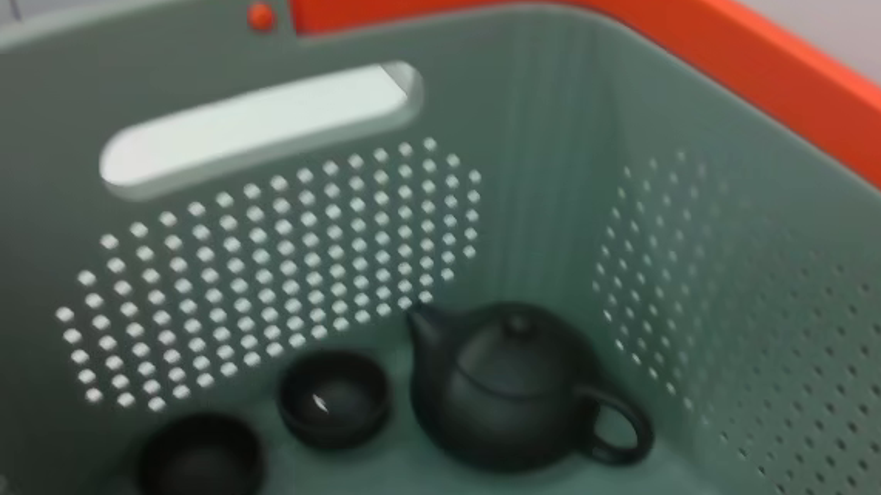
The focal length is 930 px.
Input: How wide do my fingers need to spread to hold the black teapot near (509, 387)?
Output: Best guess: 8.6 centimetres.
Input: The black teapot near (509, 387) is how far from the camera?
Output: It's about 36.7 centimetres away.
